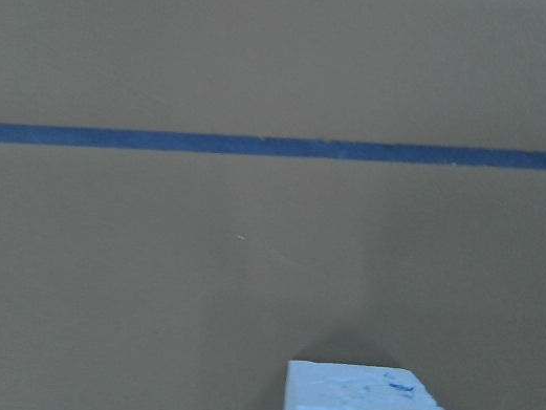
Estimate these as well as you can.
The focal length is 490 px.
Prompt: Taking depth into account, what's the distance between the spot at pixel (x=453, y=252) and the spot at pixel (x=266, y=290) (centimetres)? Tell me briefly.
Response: Approximately 9.9 centimeters.

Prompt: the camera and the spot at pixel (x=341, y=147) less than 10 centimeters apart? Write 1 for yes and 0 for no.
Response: 0

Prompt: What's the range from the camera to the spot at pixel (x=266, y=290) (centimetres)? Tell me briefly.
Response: 25.0 centimeters.

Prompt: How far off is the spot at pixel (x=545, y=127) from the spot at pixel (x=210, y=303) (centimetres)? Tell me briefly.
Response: Roughly 20.1 centimeters.

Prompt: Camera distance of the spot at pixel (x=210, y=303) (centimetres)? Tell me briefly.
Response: The depth is 24.9 centimeters.

